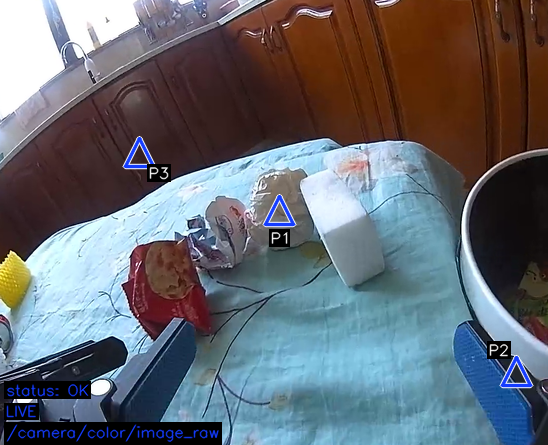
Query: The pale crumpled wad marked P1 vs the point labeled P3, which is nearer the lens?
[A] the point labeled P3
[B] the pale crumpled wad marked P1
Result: [B]
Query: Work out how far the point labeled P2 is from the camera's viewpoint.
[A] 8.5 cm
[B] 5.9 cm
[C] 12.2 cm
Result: [B]
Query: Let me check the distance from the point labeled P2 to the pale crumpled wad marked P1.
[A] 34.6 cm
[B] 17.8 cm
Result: [B]
